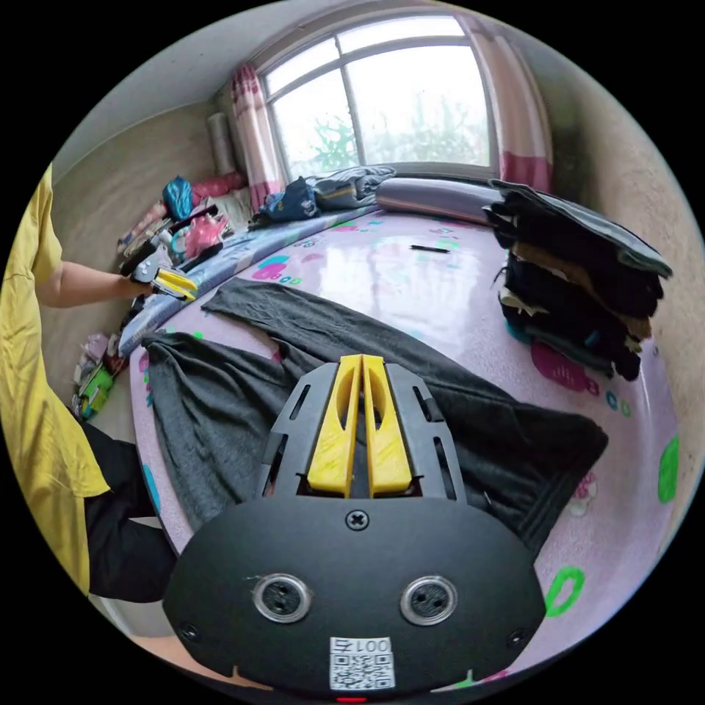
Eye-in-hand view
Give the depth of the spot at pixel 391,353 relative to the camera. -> Its depth is about 14.3 inches.
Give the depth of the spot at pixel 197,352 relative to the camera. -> Its depth is about 17.8 inches.
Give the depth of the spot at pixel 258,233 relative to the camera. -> Its depth is about 43.2 inches.
